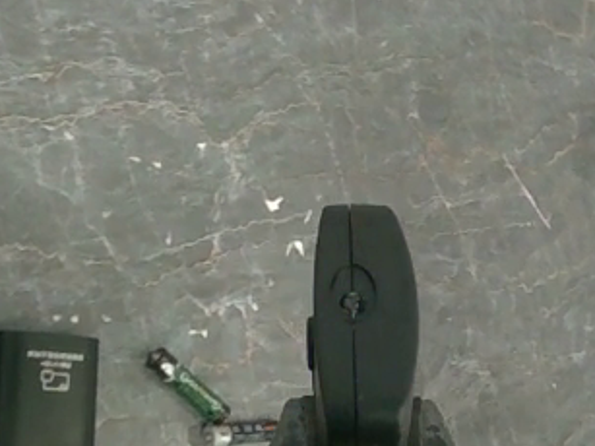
Please tell me the depth of the spot at pixel (x=433, y=76) as seen from the camera. (in cm) A rough figure will do. Just the number.
=> 51
Guess how far the spot at pixel (x=442, y=369) is from the lens. (in cm) A rough figure will do. Just the number.
=> 48
Which is nearest the camera out of the spot at pixel (x=437, y=365) and the spot at pixel (x=57, y=30)?
=> spot at pixel (x=57, y=30)
What's the z-distance of the spot at pixel (x=109, y=156) from the camera, in cm? A rough figure will do. Just the number.
=> 35
